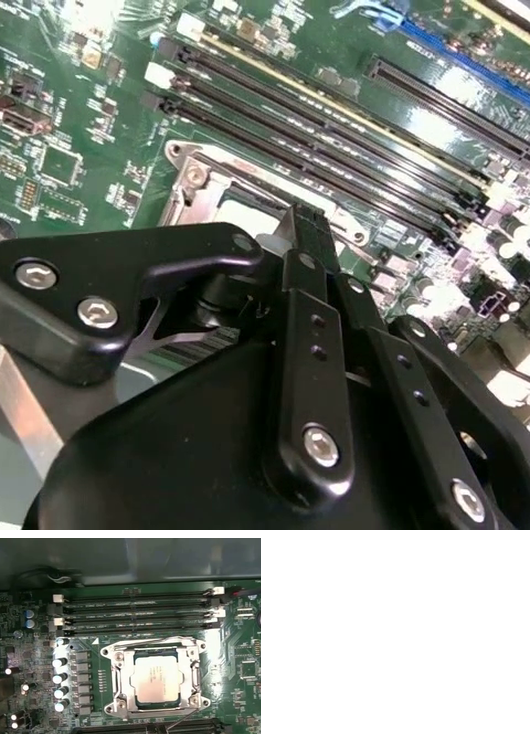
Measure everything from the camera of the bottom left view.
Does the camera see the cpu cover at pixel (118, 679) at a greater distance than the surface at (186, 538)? yep
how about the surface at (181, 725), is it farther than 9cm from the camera yep
